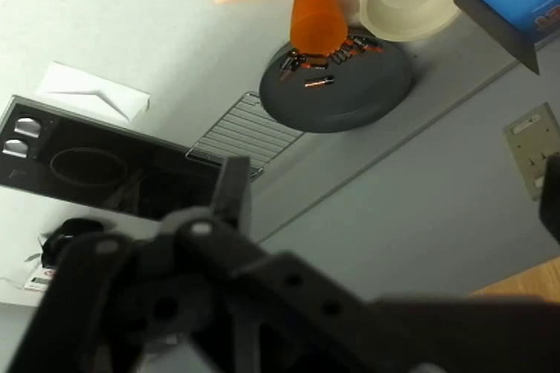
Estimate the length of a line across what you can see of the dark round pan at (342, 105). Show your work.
Physical size ≈ 25.8 cm
Edge pixels: (261, 99), (411, 67)
Size in the image = √((411 − 261)² + (99 − 67)²) = 153 px
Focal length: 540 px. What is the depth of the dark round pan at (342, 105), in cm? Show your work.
Distance from the camera = focal length × physical size ÷ size in the image = 540 × 25.8 ÷ 153 = 91.1 cm
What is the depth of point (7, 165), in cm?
107.1
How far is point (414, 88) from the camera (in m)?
0.946
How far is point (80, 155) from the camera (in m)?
1.064
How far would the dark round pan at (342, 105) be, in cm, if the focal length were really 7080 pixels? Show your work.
Distance from the camera = focal length × physical size ÷ size in the image = 7080 × 25.8 ÷ 153 = 1193.9 cm
